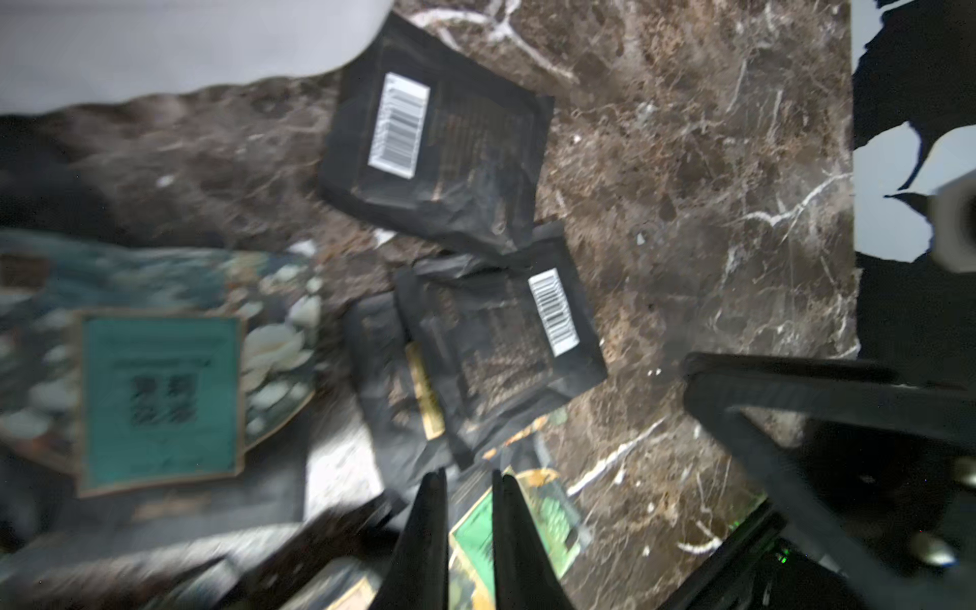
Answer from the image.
The width across the black barcode tea bag at (435, 149) works out to 8.6 centimetres.
The distance from the camera to the black barcode tea bag at (435, 149) comes out to 13.7 centimetres.
